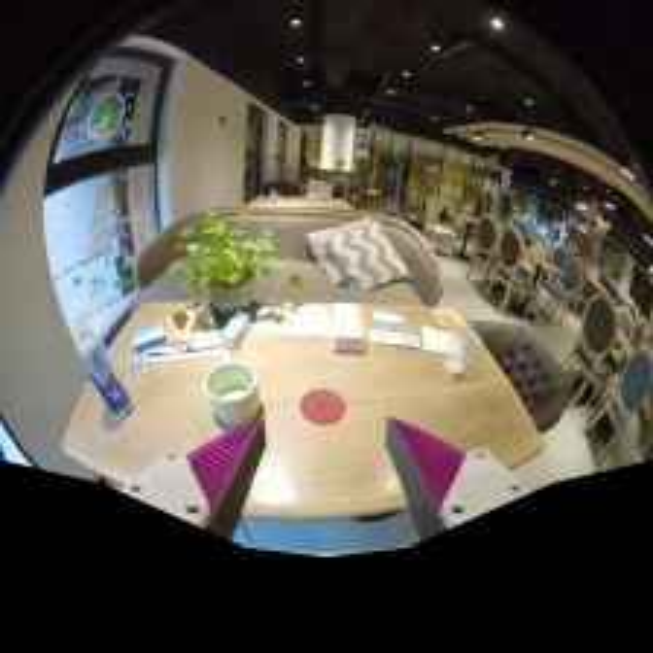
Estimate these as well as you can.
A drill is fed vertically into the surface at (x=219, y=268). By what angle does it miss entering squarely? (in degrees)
62°.
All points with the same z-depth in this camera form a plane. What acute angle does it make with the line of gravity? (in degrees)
36°.
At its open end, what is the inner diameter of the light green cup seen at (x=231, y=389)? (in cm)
9 cm.
